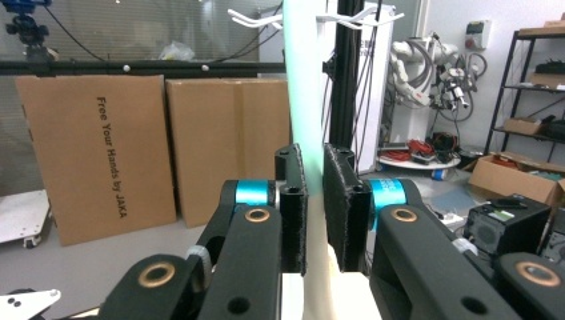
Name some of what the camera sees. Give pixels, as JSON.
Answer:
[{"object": "utensil", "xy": [303, 87]}]

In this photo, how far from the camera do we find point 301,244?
83mm

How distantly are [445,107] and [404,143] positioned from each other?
1.590 feet

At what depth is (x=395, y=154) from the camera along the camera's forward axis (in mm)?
2777

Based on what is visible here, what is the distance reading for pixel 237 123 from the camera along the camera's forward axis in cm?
179.0

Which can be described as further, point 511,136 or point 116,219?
point 511,136

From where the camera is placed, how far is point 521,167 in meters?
2.20

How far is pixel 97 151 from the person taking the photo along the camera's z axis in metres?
1.59

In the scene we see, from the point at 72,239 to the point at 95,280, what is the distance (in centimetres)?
39.9

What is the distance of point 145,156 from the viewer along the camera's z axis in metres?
1.72

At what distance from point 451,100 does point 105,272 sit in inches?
113.63

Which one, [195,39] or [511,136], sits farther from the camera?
[511,136]

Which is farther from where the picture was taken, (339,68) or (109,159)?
(109,159)

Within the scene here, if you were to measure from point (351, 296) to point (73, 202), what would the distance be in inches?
67.09

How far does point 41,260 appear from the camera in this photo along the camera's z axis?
156.1cm

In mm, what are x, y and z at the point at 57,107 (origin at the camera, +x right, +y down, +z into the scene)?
(-1130, -263, 1447)

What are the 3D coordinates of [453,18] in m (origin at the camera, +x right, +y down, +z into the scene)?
(1.646, -1.359, 2.759)

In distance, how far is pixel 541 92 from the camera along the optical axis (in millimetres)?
2409
